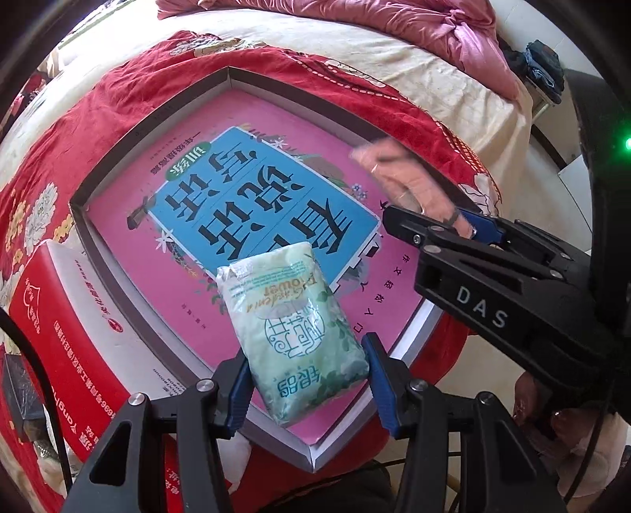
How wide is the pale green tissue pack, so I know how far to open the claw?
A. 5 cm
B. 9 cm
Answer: A
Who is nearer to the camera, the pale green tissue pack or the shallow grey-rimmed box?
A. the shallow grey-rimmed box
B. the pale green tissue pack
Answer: B
